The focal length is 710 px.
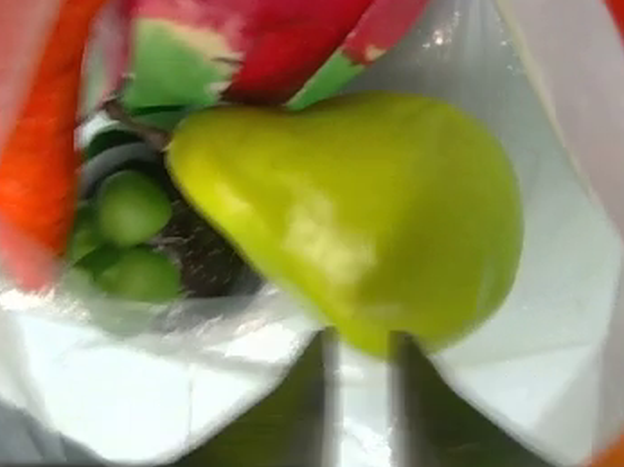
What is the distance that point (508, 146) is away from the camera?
0.214 meters

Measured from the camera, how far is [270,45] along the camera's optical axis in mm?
155

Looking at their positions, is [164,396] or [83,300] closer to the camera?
[83,300]

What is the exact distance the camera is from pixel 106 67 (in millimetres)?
162

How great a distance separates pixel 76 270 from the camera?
19.7cm

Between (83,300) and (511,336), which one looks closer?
(83,300)

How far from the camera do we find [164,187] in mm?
206

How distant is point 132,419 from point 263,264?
0.533 ft

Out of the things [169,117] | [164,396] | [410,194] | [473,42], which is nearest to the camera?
[410,194]

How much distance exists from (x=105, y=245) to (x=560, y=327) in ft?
0.475

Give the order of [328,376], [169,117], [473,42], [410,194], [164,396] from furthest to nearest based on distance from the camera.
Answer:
1. [164,396]
2. [473,42]
3. [169,117]
4. [410,194]
5. [328,376]

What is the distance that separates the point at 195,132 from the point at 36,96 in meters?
0.034

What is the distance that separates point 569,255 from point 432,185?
0.278ft

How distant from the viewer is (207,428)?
0.943 feet

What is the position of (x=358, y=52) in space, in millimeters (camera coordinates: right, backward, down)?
(11, -166, -42)

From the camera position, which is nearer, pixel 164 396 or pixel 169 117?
pixel 169 117

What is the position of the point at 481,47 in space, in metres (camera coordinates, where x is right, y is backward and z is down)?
(0.051, -0.210, -0.056)

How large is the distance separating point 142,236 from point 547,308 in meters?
0.129

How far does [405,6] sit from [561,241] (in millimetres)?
94

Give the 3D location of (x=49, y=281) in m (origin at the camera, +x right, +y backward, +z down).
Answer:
(-0.070, -0.193, 0.013)

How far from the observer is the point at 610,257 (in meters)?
0.213

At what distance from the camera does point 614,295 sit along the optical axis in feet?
0.709

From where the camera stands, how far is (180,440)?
0.294 metres
